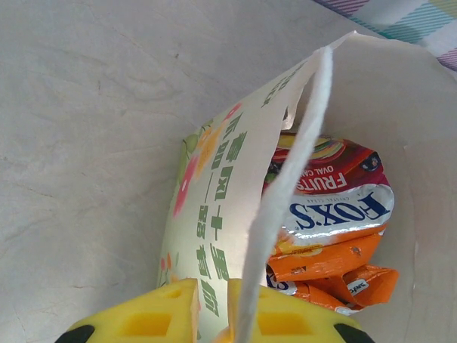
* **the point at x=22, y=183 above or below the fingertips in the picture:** above
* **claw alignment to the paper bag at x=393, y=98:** right 132 mm and up 34 mm
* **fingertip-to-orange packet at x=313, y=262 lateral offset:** right 57 mm
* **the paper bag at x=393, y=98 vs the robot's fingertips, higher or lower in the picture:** higher
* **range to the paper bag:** 212 mm
